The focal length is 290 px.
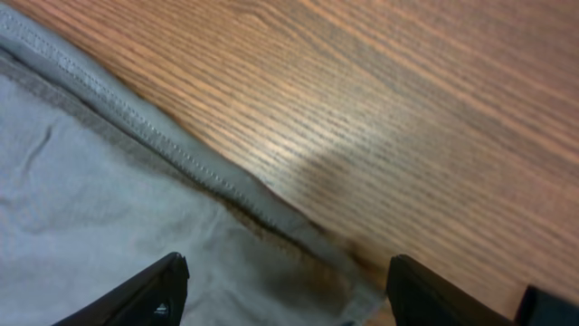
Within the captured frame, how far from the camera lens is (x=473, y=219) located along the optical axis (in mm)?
147

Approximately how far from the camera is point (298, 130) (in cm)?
16.0

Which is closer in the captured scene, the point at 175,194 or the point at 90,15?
the point at 175,194

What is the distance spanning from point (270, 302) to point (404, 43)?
0.15 metres

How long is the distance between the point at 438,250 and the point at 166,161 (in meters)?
0.15

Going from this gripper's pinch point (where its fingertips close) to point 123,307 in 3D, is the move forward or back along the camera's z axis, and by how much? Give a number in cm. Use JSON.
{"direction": "back", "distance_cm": 3.4}

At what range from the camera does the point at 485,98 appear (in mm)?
150

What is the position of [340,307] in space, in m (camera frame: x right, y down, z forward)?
(0.027, 0.073, 0.148)

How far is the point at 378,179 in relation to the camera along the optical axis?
15.3 cm

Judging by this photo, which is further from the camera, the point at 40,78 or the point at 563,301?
the point at 40,78

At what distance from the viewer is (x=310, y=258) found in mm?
151

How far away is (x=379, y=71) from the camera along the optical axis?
157 millimetres

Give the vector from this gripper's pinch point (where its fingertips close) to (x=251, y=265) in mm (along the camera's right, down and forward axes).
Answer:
(-17, 18, 53)

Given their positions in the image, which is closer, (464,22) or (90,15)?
(464,22)

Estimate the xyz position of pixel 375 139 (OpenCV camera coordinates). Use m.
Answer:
(0.047, -0.012, 0.155)

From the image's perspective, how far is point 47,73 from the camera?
0.17m

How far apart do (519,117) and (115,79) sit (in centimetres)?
21.9

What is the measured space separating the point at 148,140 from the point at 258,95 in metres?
0.07

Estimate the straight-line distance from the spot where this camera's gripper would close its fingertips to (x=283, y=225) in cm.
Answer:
6.1

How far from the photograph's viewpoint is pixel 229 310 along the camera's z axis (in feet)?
0.49

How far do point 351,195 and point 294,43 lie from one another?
0.09m

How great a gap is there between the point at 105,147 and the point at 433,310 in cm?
16.1

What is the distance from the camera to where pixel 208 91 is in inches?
6.58

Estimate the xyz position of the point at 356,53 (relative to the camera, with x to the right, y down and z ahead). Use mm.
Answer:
(38, -59, 159)

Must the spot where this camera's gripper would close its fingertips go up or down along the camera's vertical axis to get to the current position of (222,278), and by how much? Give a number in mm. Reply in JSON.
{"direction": "down", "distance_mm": 25}
